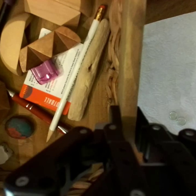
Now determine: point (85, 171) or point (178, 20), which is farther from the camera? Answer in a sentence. In this photo, of point (85, 171) and point (178, 20), the more distant one is point (178, 20).
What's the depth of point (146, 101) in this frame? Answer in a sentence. The distance from the camera to point (146, 101) comes out to 469 mm.
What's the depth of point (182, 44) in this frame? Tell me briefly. Point (182, 44) appears at a camera distance of 442 mm.
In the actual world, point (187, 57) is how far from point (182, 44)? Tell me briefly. Going straight from point (187, 57) to point (182, 44) covers 30 mm.
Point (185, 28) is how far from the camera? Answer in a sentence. From where the picture was taken, point (185, 28) is about 437 mm away.
